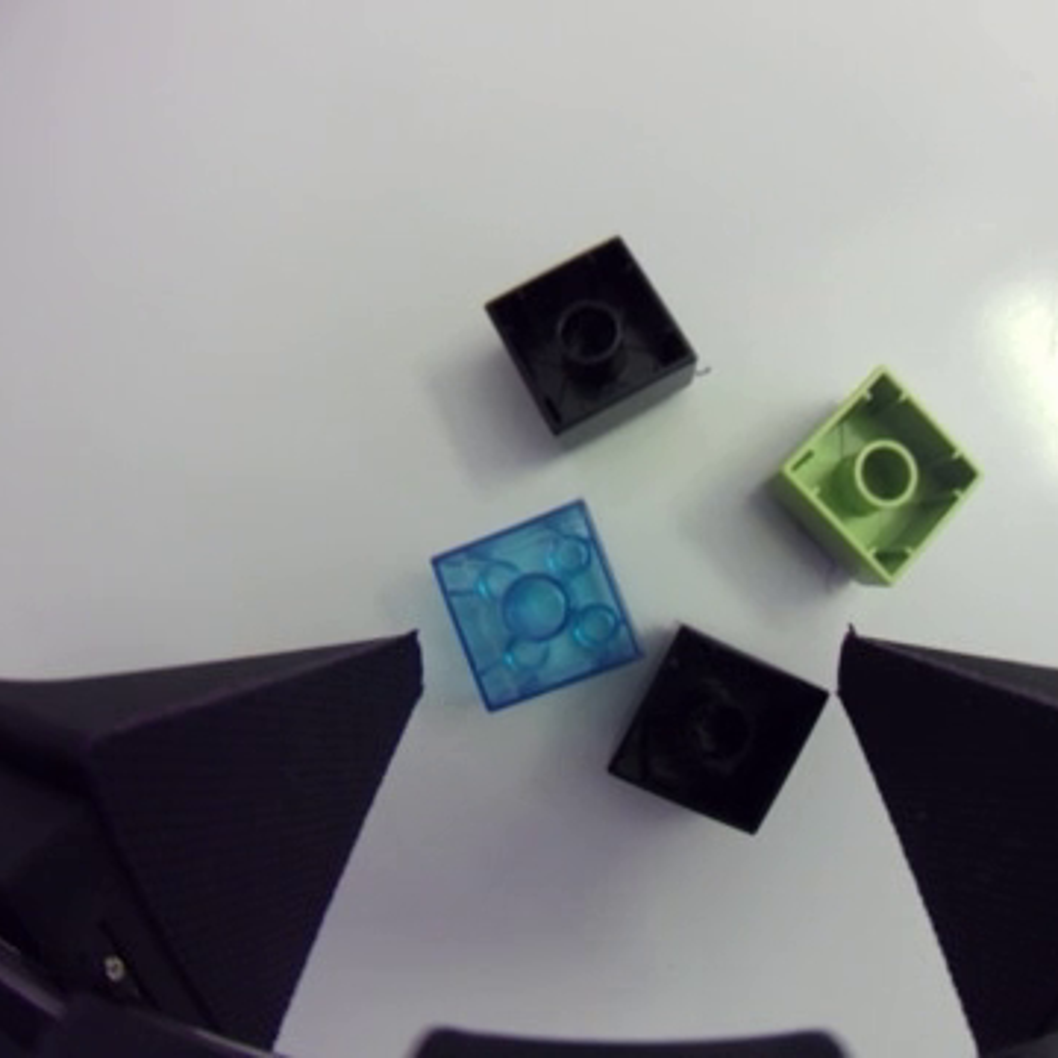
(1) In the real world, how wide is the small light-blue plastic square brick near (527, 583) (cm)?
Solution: 3.1
